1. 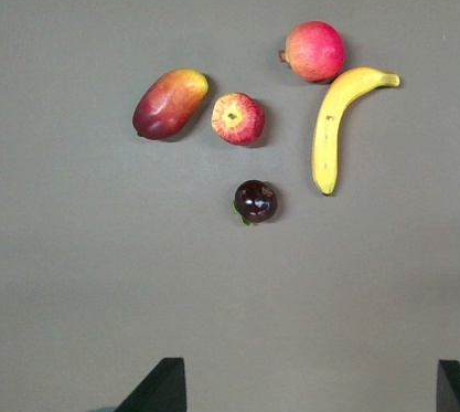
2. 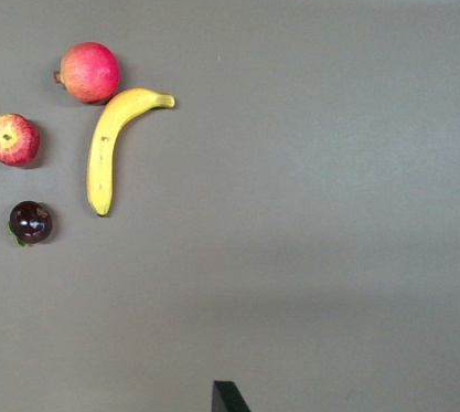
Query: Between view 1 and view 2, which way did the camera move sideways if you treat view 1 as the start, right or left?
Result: right
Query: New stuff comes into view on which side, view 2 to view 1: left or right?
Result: left
